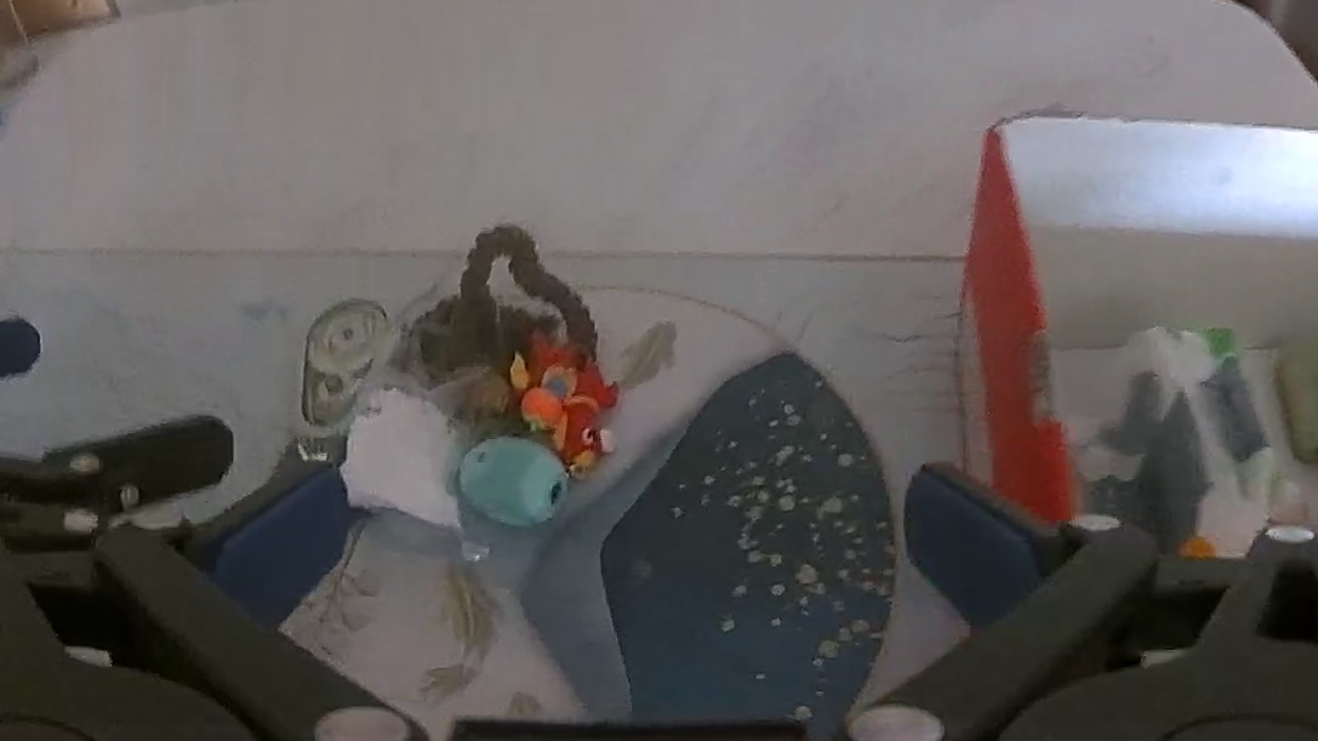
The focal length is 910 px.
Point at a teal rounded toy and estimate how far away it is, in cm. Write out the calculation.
Location: (513, 482)
Edge pixels: (493, 520), (533, 441)
Apparent span = √((533 - 493)² + (520 - 441)²) = 89 px
Real span ≈ 3.2 cm
Depth = focal length × real span / apparent span = 910 × 3.2 / 89 = 32.7 cm
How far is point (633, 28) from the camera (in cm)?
55.9
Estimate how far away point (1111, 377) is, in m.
0.29
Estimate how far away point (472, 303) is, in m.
0.34
